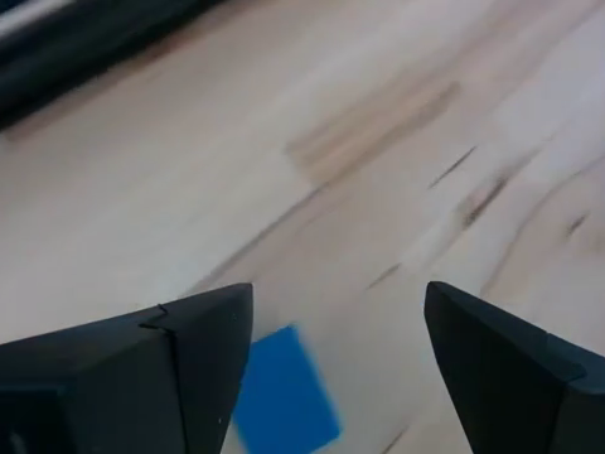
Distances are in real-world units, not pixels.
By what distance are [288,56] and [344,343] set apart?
12.7 centimetres

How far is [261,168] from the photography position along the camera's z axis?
0.553ft

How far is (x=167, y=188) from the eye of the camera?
16.1 cm

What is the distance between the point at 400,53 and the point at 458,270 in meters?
0.104

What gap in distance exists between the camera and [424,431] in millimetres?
150

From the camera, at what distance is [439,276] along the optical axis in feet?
0.546

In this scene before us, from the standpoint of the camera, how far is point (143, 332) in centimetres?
6.2

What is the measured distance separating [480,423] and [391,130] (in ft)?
0.428

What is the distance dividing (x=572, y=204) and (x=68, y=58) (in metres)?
0.222

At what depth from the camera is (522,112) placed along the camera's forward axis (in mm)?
193

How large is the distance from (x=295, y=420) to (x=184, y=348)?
7.5cm

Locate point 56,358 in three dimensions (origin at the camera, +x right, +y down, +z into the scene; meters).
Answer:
(-0.031, 0.016, 0.050)

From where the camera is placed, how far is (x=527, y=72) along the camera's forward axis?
20.0 cm

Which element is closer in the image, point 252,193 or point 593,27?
point 252,193

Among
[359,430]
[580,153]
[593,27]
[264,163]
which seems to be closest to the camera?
[359,430]

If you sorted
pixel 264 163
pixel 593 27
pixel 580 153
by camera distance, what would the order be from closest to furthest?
1. pixel 264 163
2. pixel 580 153
3. pixel 593 27

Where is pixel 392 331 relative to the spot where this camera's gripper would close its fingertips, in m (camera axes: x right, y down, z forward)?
(0.025, 0.020, 0.049)

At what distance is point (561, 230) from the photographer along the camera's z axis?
0.179 meters

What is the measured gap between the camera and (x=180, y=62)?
176 millimetres

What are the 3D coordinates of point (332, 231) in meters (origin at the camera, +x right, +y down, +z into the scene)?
(0.012, 0.002, 0.166)

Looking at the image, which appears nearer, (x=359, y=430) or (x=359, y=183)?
(x=359, y=430)

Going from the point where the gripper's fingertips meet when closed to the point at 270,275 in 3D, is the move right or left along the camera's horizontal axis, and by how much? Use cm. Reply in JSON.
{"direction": "left", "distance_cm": 2.3}

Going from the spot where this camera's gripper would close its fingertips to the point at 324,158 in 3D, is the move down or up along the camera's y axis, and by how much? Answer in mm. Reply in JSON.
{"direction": "up", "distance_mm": 49}

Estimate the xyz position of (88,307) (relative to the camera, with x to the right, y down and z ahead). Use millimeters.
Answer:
(-77, 29, 146)

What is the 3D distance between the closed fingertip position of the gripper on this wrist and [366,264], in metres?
0.057

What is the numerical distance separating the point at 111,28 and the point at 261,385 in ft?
0.487
